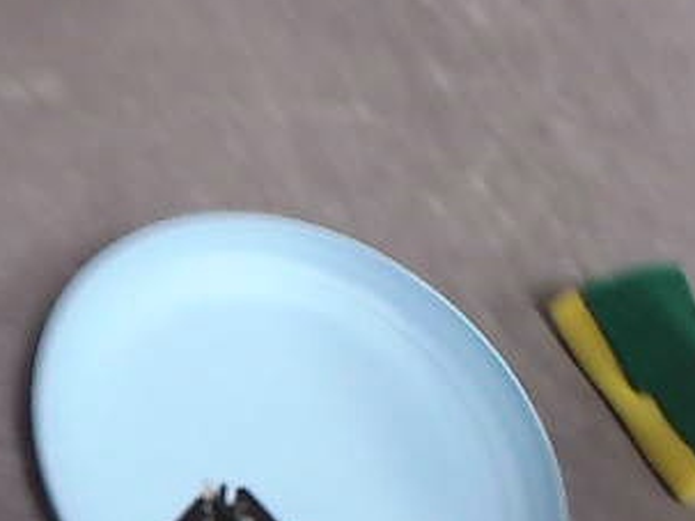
Q1. Is the spot at x=239, y=320 nearer the camera than the spot at x=338, y=21 is?
A: Yes
B: No
A1. A

Q2. Is the spot at x=159, y=490 nearer the camera than the spot at x=526, y=310 is?
A: Yes
B: No
A2. A

Q3. Is the spot at x=60, y=276 nearer the camera than the spot at x=505, y=120 is?
A: No
B: Yes
A3. B

Q4. What's the spatial distance between the spot at x=526, y=310 and the spot at x=290, y=501?
A: 11.4 centimetres
B: 18.4 centimetres
C: 7.1 centimetres
D: 4.4 centimetres
A4. B

Q5. Give me the depth of the spot at x=290, y=501.
A: 145.7 centimetres
B: 72.8 centimetres
C: 18.2 centimetres
D: 36.4 centimetres
A5. D

Q6. How far is the spot at x=505, y=120 away from the spot at x=338, y=21?
A: 11.0 centimetres
B: 19.7 centimetres
A6. A

